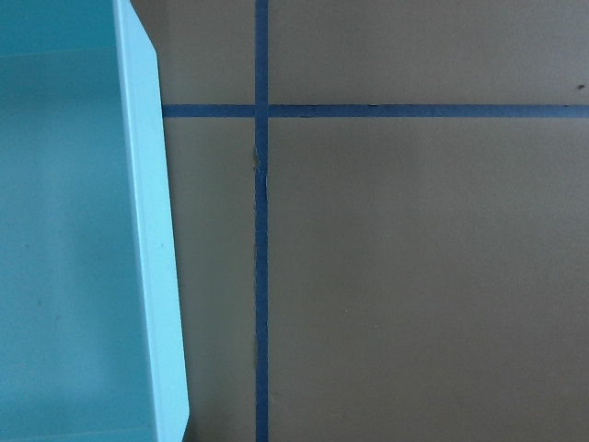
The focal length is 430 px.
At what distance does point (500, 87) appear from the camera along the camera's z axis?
1.136 ft

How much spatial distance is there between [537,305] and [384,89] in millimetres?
216

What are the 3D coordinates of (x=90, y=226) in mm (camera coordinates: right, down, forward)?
(-163, 5, 337)

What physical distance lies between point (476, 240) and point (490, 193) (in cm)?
4.0

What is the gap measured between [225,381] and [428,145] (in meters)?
0.252

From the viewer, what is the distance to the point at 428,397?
1.138 ft

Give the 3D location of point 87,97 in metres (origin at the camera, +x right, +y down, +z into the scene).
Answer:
(-0.165, -0.097, 0.337)

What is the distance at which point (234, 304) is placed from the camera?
13.50 inches

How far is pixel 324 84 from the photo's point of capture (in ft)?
1.127

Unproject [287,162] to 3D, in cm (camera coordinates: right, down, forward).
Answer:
(-0.7, -4.6, 34.3)

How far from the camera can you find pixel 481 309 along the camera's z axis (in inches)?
13.68

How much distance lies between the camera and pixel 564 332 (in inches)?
13.74

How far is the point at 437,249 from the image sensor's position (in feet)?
1.136

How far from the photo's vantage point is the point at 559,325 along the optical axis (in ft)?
1.145

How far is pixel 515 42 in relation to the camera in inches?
13.64

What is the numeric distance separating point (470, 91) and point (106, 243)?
1.042 feet

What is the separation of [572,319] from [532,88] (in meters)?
0.192

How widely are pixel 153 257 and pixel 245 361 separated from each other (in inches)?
5.14
